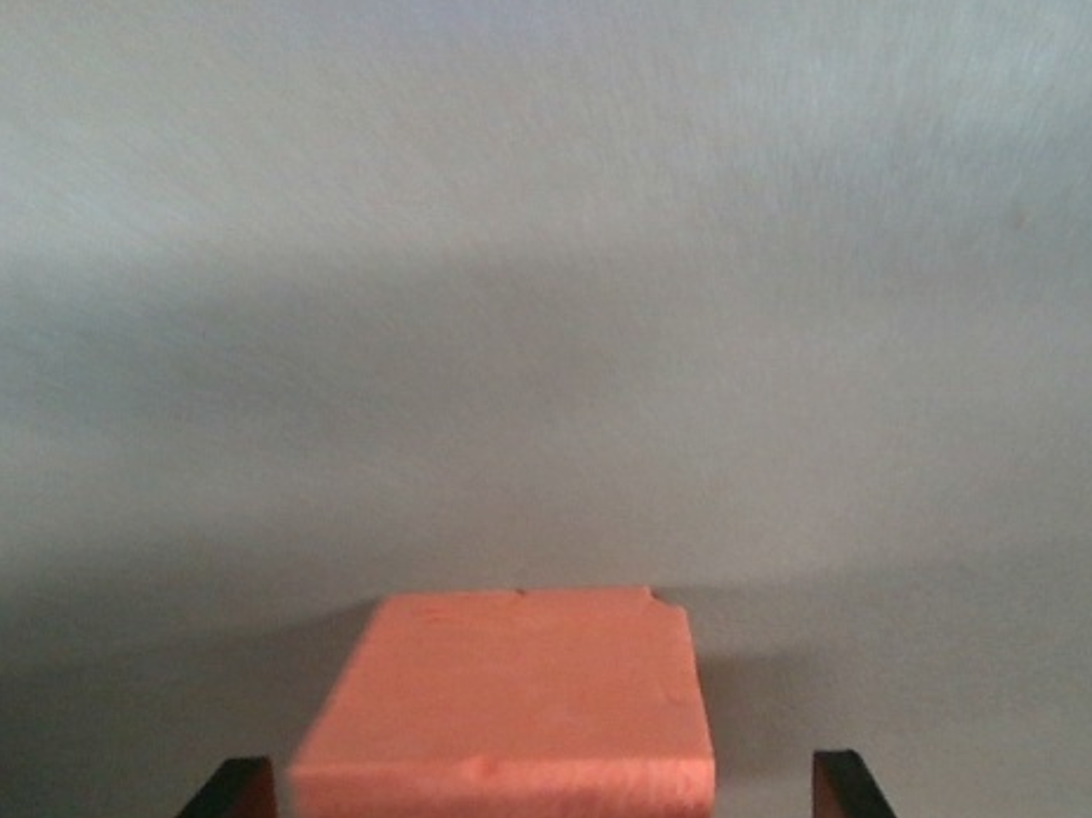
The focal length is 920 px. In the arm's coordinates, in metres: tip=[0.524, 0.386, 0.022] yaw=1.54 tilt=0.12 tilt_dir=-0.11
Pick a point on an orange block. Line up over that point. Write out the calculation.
Orange block: pixel (503, 764)
Spot straight below the gripper: (547, 764)
Error right in the picture ≈ -0.003 m
Error up in the picture ≈ 0.023 m
Picture right, in the arm's axes = (cos(yaw), sin(yaw)) = (cos(1.54), sin(1.54)) = (0.031, 1.000)
Picture up, in the arm's axes = (-sin(yaw), cos(yaw)) = (-1.000, 0.031)
Move = error right × picture right + error up × picture up = -0.003 × (0.031, 1.000) + 0.023 × (-1.000, 0.031) = (-0.023, -0.002) m
Target = tip + move = (0.524, 0.386) + (-0.023, -0.002) = (0.501, 0.384) m
Length of the move = √((-0.023)² + (-0.002)²) = 0.023 m
Lined up before the move (within 0.02 m)? 0.023 ≥ 0.02, so no
